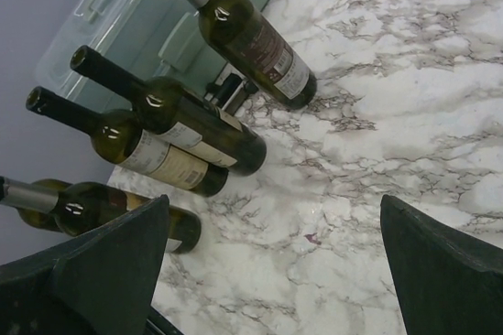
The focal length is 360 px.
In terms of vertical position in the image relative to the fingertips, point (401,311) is further down.
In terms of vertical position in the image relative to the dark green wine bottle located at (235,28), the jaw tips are further down.
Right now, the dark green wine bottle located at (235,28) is 32cm from the gripper tips.
